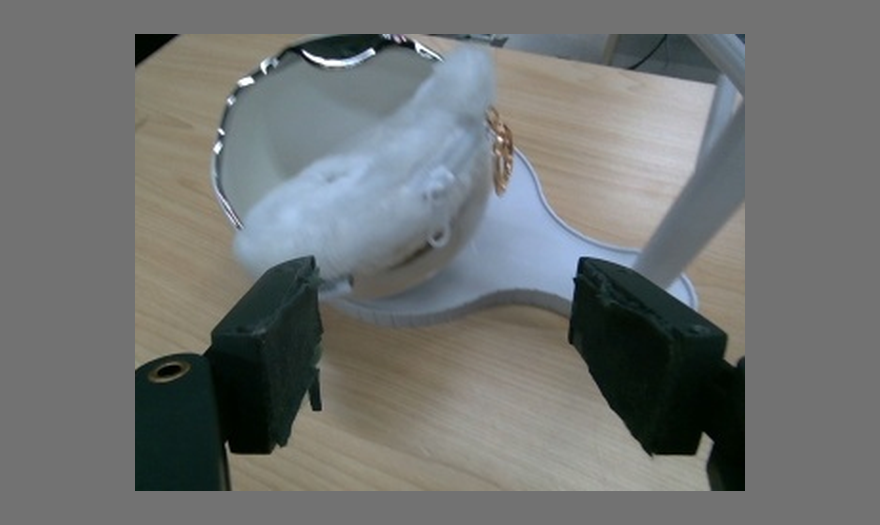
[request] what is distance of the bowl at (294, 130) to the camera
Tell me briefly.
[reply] It's about 9.1 inches away.
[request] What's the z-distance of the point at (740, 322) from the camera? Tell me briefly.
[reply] 9.2 inches.
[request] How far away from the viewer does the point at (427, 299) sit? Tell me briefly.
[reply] Its depth is about 9.1 inches.
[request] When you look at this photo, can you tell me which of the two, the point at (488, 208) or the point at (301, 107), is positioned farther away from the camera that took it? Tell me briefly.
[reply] The point at (488, 208), by depth.
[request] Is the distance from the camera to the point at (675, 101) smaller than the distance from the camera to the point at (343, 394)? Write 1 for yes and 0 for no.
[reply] 0
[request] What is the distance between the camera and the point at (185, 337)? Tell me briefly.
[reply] Depth: 9.3 inches.
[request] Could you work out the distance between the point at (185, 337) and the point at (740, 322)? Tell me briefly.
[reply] Close to 12.3 inches.
